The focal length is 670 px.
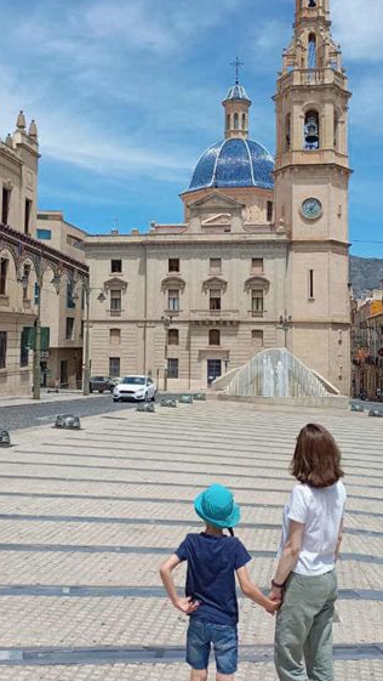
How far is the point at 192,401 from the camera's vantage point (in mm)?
30783

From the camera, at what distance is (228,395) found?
3125 centimetres

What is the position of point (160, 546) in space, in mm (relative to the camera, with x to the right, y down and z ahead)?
(-330, 2164, 7305)

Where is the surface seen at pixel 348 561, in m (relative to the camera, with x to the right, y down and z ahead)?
(1.62, 2.26, 7.21)

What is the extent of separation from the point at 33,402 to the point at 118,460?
706 inches

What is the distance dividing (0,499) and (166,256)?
4440 centimetres

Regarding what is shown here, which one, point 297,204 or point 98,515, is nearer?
point 98,515

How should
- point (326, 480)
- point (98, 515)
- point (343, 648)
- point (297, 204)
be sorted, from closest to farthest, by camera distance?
point (326, 480) → point (343, 648) → point (98, 515) → point (297, 204)

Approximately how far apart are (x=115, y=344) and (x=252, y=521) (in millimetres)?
45748

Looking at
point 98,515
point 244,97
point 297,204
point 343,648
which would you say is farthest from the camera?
point 244,97

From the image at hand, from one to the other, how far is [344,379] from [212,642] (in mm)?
48806

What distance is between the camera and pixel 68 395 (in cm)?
3926

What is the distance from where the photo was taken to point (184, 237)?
52366 mm

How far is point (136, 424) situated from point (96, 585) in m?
14.5

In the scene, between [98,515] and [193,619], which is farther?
[98,515]

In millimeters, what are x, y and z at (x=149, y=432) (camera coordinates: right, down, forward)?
(-1132, 2460, 18375)

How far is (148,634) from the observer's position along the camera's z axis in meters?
5.10

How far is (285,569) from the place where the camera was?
3.52 m

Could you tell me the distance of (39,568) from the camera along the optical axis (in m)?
6.46

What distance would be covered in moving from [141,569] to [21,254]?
26.2 m

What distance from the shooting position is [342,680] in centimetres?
454

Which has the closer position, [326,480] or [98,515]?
[326,480]

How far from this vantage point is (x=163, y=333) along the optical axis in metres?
52.8
